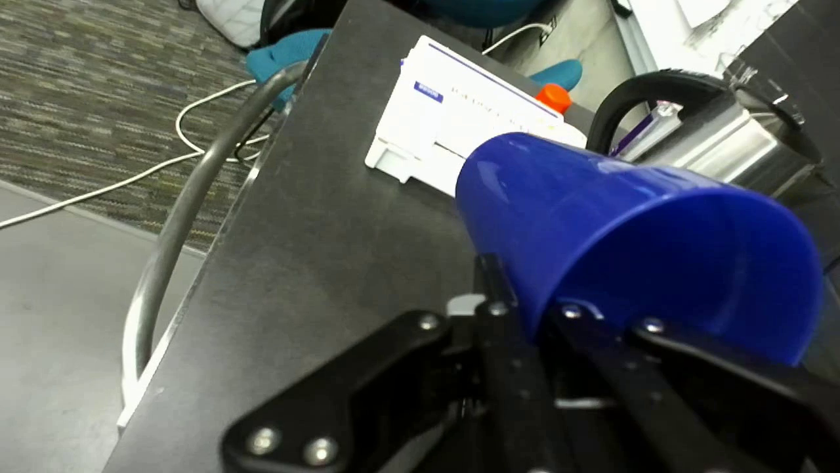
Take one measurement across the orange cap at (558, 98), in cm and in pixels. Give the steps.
Actual size ~ 5.2 cm
Endpoints: (542, 88), (569, 106)
Apparent size = sqrt((569 - 542)**2 + (106 - 88)**2) = 32 px
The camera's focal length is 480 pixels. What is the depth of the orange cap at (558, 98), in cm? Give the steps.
Depth = focal length * actual size / apparent size = 480 * 5.2 / 32 = 78.0 cm
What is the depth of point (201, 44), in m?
1.876
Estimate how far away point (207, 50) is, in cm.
187.0
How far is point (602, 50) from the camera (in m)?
1.562
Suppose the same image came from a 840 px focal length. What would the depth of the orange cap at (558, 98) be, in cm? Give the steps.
Depth = focal length * actual size / apparent size = 840 * 5.2 / 32 = 136.5 cm
